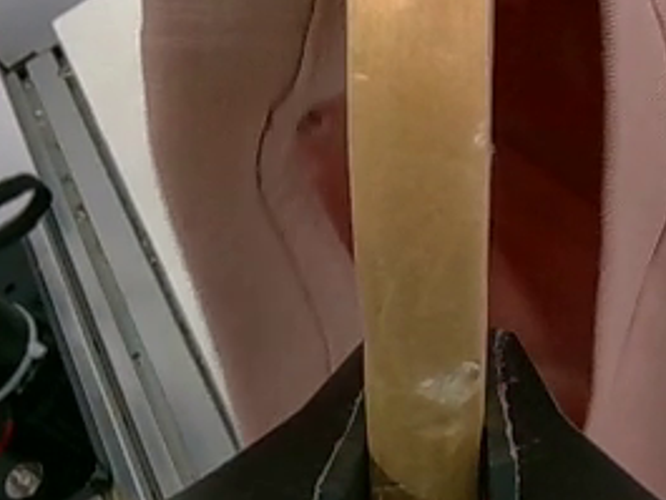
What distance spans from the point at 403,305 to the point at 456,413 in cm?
1.2

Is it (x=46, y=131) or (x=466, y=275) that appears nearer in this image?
(x=466, y=275)

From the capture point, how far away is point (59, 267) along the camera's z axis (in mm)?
578

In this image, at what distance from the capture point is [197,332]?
51.4cm

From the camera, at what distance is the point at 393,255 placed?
9.2cm

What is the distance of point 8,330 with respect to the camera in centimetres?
50.3

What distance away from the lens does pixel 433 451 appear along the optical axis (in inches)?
3.84

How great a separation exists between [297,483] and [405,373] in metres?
0.01

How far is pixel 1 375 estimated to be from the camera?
503mm

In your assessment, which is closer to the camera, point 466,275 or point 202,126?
point 466,275

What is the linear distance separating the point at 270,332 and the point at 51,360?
375mm

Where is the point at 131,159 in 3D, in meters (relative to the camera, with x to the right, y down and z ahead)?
(-0.118, -0.054, 0.611)

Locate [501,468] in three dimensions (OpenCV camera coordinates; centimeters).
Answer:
(1.6, 2.1, 9.2)

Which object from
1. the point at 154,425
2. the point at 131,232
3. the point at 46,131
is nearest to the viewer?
the point at 154,425

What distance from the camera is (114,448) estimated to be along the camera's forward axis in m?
0.49

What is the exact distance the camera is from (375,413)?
9.9 cm

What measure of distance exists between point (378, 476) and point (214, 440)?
0.38 m
